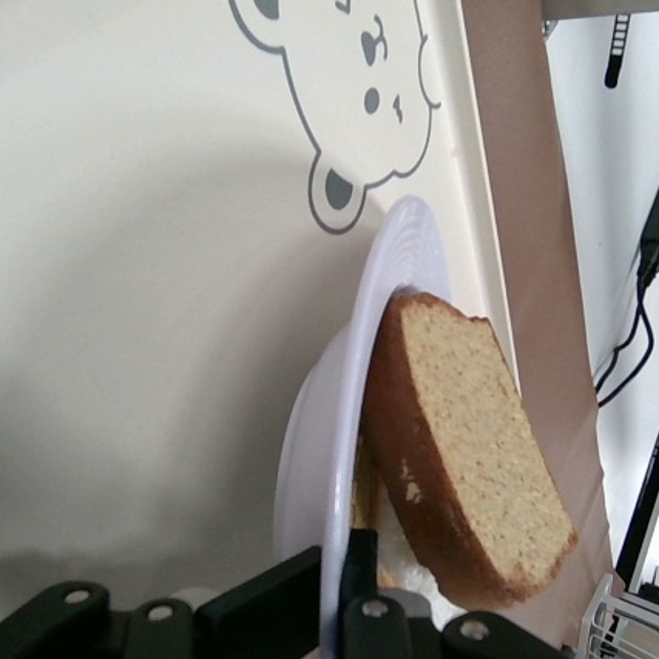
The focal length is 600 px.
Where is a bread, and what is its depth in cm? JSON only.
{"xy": [448, 429], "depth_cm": 17.3}
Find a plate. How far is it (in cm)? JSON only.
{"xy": [406, 260], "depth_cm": 19.6}
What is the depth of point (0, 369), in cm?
13.7
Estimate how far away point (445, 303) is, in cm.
20.2
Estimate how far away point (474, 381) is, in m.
0.20
